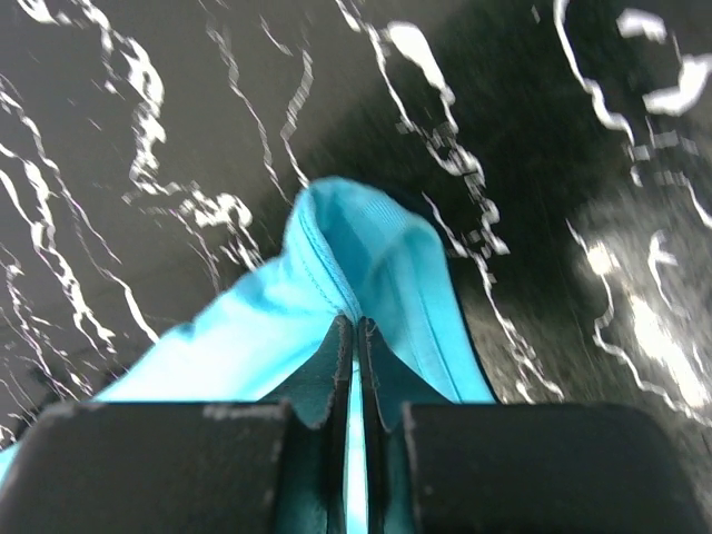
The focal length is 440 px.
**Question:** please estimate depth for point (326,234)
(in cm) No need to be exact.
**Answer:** 16 cm.

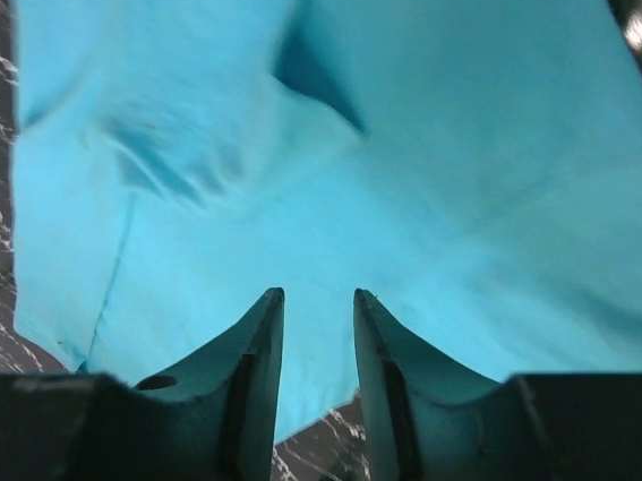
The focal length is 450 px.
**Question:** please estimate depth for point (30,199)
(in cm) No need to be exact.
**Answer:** 38 cm.

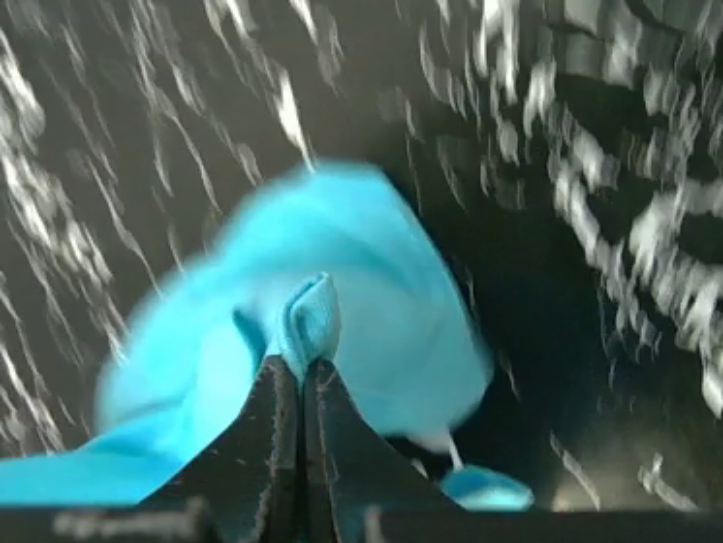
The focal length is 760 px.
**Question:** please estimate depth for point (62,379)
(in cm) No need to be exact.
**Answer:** 51 cm.

